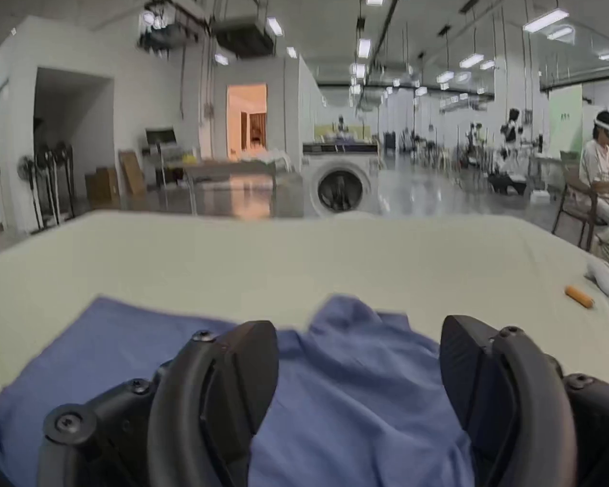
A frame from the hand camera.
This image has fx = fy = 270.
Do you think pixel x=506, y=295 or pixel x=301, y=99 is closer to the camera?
Pixel x=506, y=295

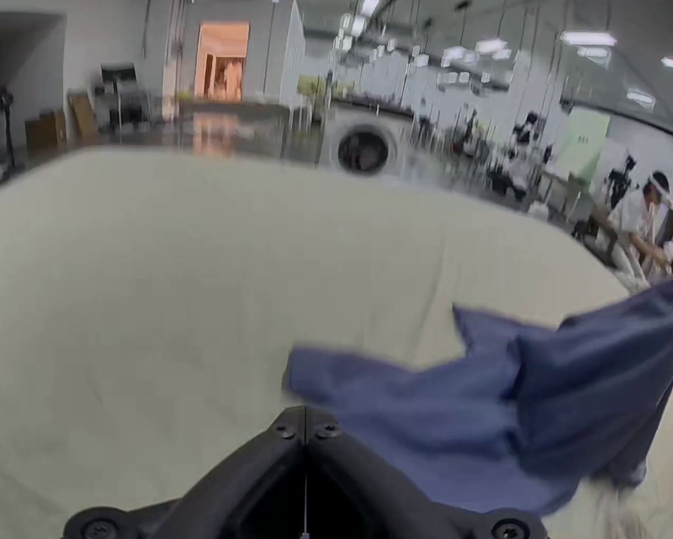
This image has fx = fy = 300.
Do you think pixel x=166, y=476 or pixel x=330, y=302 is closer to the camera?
Pixel x=166, y=476

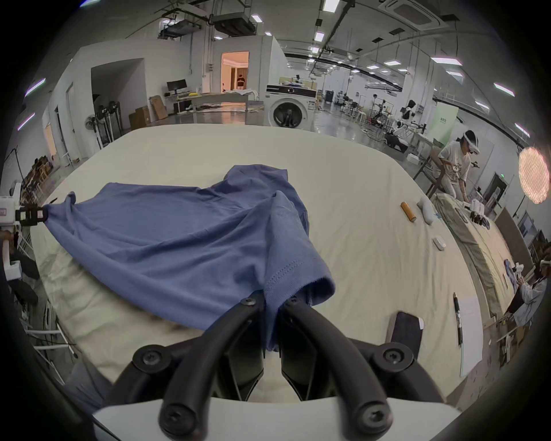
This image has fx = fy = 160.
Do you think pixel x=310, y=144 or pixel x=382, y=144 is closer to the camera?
Pixel x=310, y=144

